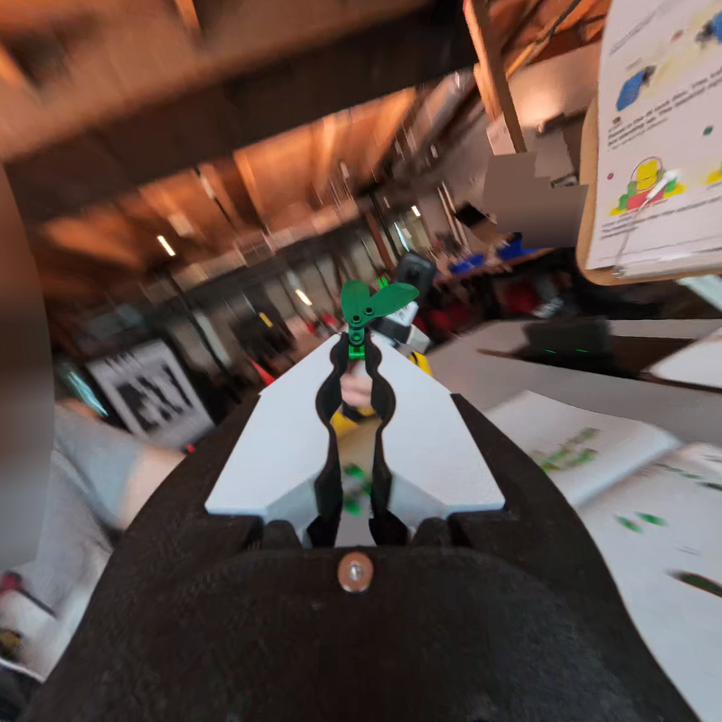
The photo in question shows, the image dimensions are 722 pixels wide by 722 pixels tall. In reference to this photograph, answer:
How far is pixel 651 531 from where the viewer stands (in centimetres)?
21.2

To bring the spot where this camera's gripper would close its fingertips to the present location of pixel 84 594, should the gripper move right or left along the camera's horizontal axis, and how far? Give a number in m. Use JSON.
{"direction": "left", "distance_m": 0.258}

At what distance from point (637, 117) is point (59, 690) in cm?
52.1

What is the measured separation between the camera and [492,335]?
0.791 metres

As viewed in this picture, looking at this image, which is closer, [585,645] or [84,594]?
[585,645]

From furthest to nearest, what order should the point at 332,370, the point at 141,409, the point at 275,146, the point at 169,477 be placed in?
the point at 275,146, the point at 141,409, the point at 332,370, the point at 169,477

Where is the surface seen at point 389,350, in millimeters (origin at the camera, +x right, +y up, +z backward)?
(11, 4, -118)

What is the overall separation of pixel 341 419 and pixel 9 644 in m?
0.467

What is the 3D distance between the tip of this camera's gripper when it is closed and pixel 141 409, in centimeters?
81.5

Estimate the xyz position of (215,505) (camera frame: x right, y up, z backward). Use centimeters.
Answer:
(-3.1, -3.1, -6.4)

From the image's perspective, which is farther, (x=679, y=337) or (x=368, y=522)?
(x=679, y=337)

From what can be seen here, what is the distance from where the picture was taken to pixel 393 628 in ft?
0.144

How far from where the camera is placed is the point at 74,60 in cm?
225.4

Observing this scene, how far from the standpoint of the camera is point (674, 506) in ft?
0.716

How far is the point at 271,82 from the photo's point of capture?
2.558 m

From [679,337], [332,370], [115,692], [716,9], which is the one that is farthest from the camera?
[679,337]

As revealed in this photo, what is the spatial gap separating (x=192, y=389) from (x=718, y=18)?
3.541 feet

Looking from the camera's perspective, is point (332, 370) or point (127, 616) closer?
point (127, 616)

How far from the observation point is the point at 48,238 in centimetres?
361.3

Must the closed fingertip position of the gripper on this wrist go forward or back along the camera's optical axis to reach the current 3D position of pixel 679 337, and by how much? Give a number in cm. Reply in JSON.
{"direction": "forward", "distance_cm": 26.5}

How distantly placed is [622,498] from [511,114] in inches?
155.15

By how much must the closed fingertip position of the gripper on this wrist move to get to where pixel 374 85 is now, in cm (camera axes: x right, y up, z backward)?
(12.4, 244.7, -254.8)

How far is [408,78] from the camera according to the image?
8.988 ft

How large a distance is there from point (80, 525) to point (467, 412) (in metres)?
0.424

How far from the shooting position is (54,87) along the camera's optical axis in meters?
2.256

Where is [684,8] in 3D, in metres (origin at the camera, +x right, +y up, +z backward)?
(0.288, 0.314, -0.269)

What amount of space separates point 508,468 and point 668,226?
0.378m
